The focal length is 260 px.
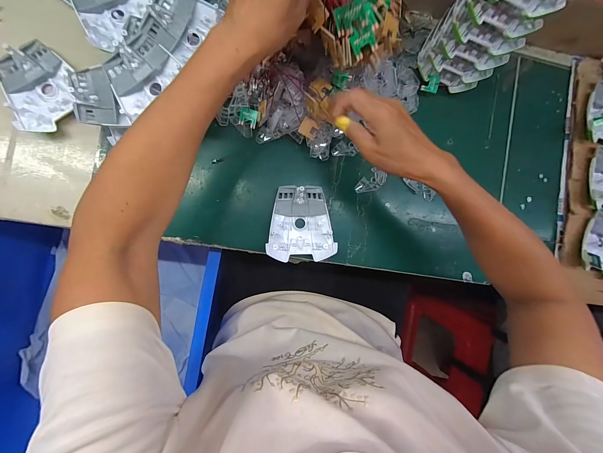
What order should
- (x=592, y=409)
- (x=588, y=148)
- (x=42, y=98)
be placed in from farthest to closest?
(x=588, y=148) > (x=42, y=98) > (x=592, y=409)

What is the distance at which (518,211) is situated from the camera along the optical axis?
465 mm

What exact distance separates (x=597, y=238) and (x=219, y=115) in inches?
26.08

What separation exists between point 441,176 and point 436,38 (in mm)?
259

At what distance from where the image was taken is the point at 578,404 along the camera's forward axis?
21.2cm

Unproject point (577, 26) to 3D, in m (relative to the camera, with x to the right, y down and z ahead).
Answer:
(0.438, -0.317, 0.419)

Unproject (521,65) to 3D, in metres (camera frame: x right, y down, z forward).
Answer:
(0.385, -0.281, 0.463)

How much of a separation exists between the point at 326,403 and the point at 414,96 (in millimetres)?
439

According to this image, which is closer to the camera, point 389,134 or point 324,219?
point 389,134

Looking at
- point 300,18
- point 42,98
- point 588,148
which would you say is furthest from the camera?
point 588,148

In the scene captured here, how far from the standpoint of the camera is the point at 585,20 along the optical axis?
407 mm

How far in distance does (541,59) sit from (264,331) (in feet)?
2.19

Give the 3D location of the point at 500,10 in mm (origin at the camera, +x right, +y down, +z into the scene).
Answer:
(250, -272, 333)

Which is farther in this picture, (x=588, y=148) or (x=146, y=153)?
(x=588, y=148)

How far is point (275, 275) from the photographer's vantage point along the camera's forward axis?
1.966 ft

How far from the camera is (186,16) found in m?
0.34

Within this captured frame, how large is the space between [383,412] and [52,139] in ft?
1.73

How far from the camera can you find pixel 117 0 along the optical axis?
0.35 meters

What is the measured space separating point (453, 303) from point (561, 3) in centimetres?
82.4

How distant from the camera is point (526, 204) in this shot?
459 millimetres

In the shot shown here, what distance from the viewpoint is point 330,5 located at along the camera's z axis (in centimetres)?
28.0

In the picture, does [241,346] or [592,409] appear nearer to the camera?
[592,409]

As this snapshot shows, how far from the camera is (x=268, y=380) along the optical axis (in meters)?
0.26
